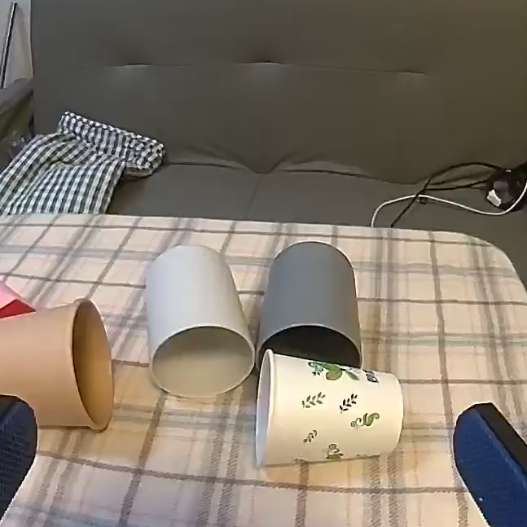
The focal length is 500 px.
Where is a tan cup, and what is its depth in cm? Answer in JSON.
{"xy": [50, 358], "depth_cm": 28.3}
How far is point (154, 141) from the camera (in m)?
1.098
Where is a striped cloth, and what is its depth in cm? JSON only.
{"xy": [150, 524], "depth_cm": 26.9}
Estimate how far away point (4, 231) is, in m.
0.534
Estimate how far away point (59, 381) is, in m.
0.282
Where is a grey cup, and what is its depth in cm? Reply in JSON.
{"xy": [309, 307], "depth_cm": 32.7}
